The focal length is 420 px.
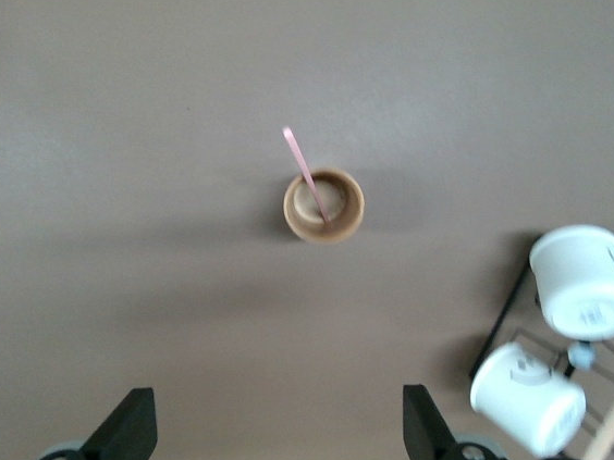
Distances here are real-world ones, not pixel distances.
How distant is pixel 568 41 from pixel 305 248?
0.416m

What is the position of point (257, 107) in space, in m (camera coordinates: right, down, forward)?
(-0.062, -0.155, 0.534)

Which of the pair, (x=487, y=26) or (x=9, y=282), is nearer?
(x=487, y=26)

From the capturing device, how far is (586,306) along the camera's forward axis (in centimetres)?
42.0

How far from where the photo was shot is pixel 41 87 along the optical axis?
1.746 ft

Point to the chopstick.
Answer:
(305,172)

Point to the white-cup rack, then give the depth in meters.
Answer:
[531, 401], 0.443 meters

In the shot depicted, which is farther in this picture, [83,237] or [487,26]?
[83,237]

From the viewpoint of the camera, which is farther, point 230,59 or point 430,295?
point 430,295

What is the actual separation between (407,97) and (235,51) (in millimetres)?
221

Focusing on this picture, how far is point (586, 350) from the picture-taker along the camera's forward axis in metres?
0.440

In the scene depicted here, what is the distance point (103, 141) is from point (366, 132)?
0.337 metres

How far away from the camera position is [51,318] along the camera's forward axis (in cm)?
58.2

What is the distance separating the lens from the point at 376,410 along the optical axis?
59.9 cm

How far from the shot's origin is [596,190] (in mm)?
545

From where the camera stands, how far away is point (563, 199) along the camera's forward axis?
1.796 feet

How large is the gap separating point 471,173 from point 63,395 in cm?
64.8

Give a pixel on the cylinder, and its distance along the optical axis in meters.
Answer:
[329, 206], 0.546 meters

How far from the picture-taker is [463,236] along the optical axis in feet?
1.827

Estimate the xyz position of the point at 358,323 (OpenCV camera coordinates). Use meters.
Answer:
(0.071, 0.129, 0.578)
